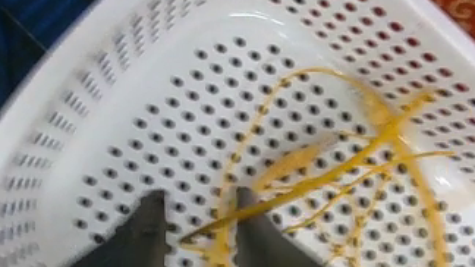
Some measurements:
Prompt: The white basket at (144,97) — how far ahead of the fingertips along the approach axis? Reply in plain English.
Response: In the gripper's forward direction, the gap from the tips to the white basket measures 14.1 centimeters.

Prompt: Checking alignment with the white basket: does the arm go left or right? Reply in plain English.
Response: Relative to the end effector, the white basket falls on the left.

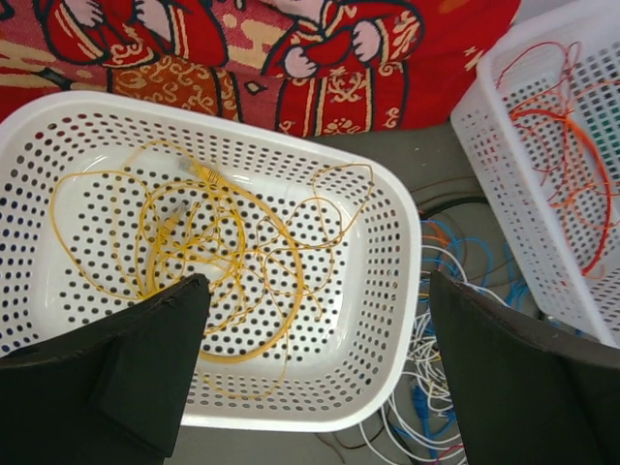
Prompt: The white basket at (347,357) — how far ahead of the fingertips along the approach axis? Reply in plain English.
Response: In the gripper's forward direction, the gap from the tips to the white basket at (347,357) measures 7.4 centimeters.

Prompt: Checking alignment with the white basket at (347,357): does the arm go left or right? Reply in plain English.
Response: Relative to the end effector, the white basket at (347,357) falls on the right.

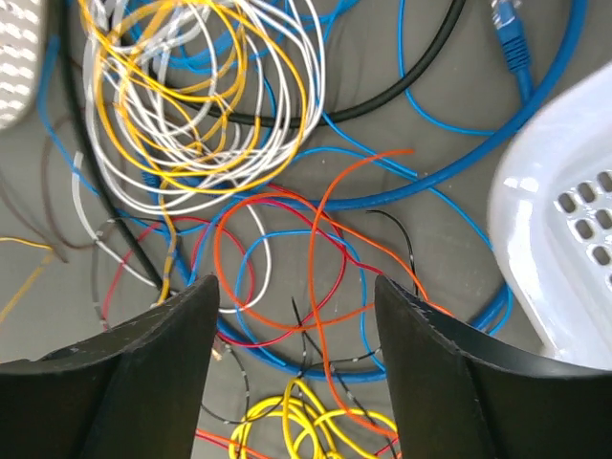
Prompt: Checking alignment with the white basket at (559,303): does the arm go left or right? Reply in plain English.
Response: Relative to the end effector, the white basket at (559,303) falls on the right.

